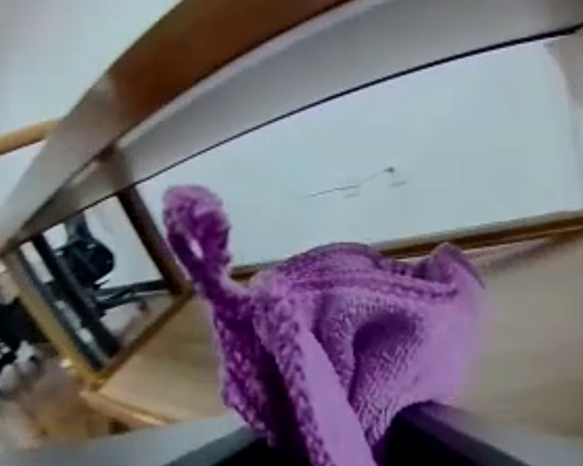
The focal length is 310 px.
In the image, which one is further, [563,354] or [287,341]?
[563,354]

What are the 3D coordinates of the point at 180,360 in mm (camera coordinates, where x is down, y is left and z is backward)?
(168, 152, -404)

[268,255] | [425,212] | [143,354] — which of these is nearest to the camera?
[143,354]

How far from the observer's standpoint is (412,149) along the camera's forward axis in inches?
41.29

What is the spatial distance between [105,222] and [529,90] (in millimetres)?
2575

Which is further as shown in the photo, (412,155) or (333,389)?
(412,155)

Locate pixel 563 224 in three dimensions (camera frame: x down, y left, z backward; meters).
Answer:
(-0.013, -0.307, -0.277)

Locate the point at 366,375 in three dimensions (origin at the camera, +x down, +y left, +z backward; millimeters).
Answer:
(39, -20, -80)

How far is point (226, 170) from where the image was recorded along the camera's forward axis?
1.52 metres

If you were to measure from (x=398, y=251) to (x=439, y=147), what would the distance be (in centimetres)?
76.0

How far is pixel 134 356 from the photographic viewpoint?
0.47m

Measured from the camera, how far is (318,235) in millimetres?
1425

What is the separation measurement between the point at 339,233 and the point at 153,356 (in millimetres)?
1028

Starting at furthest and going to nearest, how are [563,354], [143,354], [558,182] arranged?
[558,182] > [143,354] > [563,354]

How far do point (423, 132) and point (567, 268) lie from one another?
89.4 cm

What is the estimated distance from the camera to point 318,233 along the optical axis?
55.98 inches

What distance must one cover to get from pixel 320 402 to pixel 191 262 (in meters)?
0.05

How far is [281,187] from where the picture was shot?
1.41m

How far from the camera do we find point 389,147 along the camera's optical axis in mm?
1087

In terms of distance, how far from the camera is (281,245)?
1566mm

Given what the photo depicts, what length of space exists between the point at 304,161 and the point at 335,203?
0.22 metres

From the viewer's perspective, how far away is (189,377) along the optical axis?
0.36m

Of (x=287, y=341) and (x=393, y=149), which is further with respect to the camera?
(x=393, y=149)
